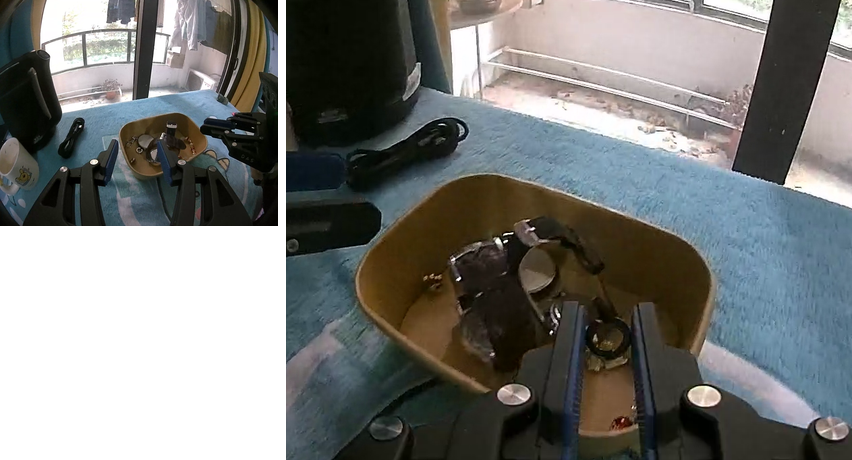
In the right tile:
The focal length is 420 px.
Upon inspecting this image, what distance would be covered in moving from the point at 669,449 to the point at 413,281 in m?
0.19

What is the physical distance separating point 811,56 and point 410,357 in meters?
0.41

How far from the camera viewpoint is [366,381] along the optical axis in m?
0.20

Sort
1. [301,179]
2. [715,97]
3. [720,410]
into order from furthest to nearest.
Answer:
[715,97]
[301,179]
[720,410]

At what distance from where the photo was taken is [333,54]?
0.968ft

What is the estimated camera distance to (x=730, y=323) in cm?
21.9

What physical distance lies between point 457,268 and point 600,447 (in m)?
0.09

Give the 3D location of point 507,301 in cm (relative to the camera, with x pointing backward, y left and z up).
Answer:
(-16.1, 2.4, -2.8)

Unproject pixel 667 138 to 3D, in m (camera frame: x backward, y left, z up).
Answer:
(-1.659, -0.406, 0.381)

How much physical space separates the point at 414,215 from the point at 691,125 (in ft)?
5.50

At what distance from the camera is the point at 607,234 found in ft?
0.71

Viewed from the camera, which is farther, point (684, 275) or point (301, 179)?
point (684, 275)

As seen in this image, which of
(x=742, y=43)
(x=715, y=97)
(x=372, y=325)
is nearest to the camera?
(x=372, y=325)

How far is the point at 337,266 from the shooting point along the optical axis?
253mm

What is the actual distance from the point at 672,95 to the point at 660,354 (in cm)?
180.3

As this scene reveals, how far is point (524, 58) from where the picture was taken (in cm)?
199.2

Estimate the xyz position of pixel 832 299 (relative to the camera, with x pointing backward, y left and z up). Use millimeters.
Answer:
(-222, -166, -47)

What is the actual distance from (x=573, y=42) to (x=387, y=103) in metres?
1.72

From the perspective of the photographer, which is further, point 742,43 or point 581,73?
point 581,73

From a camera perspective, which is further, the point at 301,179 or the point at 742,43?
the point at 742,43

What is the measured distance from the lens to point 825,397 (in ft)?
0.58

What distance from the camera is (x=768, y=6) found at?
137.0 centimetres

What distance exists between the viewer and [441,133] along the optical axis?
34.0 cm
